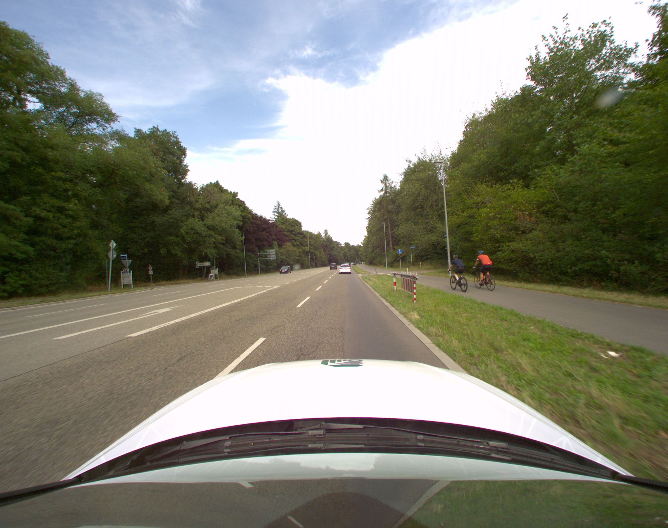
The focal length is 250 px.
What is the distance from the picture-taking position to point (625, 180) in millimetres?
6665

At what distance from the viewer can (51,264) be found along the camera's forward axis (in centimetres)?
1813

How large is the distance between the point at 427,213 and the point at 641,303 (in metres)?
35.1

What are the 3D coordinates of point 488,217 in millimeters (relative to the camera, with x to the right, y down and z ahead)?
(8606, -2549, 13954)

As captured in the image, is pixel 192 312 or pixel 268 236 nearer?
pixel 192 312

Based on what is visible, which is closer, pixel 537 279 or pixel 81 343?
pixel 81 343

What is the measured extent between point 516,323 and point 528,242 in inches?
258

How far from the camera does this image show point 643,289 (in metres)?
7.35

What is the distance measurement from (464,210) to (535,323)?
14.6 meters

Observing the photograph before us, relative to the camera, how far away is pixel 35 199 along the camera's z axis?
18633 mm

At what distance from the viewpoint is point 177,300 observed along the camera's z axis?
1274 centimetres

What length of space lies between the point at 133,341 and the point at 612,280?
14.7 meters

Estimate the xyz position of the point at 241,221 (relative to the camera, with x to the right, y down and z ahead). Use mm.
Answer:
(-16727, -7637, 46317)

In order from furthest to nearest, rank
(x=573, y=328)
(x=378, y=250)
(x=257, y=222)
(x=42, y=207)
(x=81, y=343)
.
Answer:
(x=378, y=250)
(x=257, y=222)
(x=42, y=207)
(x=81, y=343)
(x=573, y=328)

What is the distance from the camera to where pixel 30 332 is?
270 inches

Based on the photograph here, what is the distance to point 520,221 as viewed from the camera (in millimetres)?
11929

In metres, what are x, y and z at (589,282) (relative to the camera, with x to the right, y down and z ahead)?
(9.37, 0.66, 9.13)

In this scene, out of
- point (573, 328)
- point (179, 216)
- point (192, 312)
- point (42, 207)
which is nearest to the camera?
point (573, 328)

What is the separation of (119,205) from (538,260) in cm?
4806

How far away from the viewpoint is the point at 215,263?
41.1 metres

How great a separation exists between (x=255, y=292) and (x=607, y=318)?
14874 millimetres

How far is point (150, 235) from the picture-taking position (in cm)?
3082

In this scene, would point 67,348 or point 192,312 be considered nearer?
point 67,348
